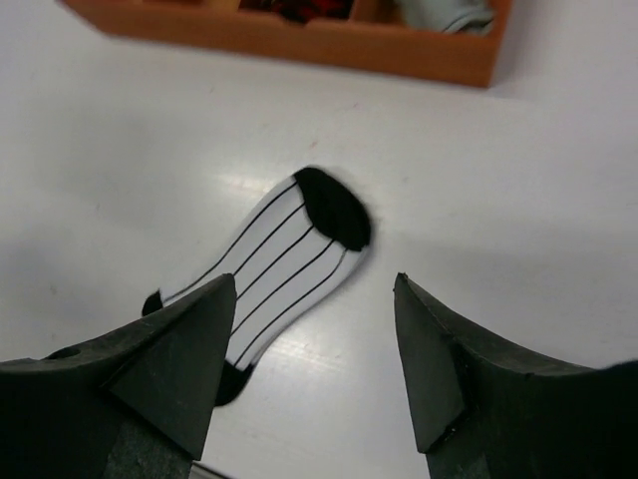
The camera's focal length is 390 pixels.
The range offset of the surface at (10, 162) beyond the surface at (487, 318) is 131 mm.
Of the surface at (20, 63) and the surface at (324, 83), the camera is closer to the surface at (324, 83).
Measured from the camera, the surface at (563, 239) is 238 mm away.
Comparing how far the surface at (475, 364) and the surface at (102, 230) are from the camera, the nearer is the surface at (475, 364).
